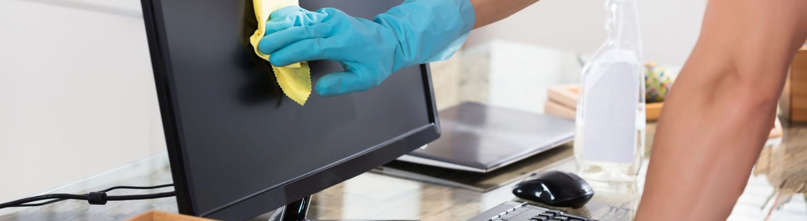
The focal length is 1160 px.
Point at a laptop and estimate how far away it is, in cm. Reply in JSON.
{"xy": [490, 138], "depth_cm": 172.8}
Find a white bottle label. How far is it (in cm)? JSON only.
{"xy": [611, 113], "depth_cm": 158.6}
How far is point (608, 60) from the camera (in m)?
1.590
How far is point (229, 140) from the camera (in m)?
1.216
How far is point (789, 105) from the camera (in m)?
2.000
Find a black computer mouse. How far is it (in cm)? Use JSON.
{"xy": [555, 189], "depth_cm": 148.2}
